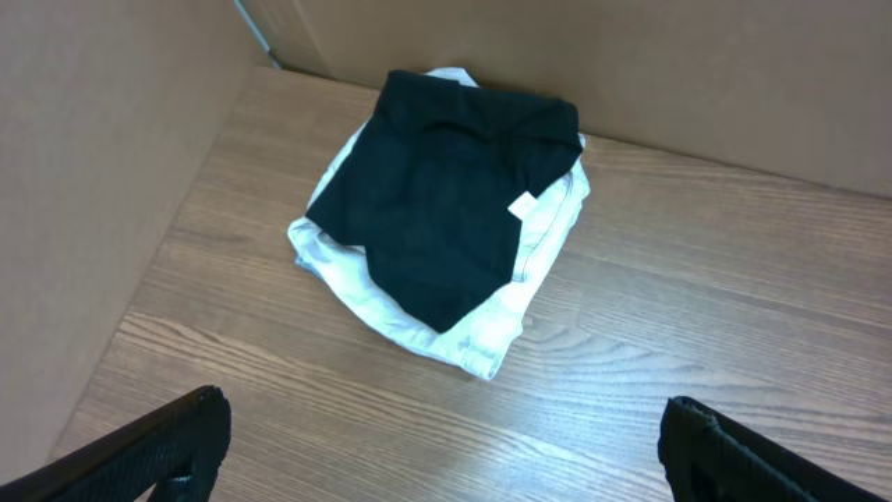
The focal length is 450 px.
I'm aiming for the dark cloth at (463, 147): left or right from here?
Confirmed: right.

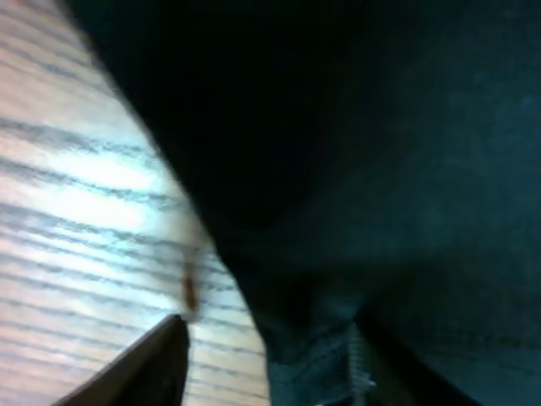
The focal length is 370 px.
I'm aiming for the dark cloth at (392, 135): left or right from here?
Confirmed: right.

